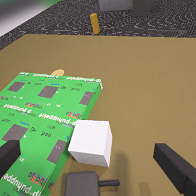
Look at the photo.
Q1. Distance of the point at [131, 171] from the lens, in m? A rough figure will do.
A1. About 0.12 metres.

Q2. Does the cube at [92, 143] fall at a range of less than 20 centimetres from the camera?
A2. Yes.

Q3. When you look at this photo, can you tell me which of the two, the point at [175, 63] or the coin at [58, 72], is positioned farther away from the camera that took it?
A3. The coin at [58, 72].

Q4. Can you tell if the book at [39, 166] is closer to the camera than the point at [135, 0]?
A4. Yes.

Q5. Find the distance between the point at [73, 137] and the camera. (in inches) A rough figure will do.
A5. About 5 inches.

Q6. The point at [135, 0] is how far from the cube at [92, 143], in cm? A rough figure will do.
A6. About 289 centimetres.

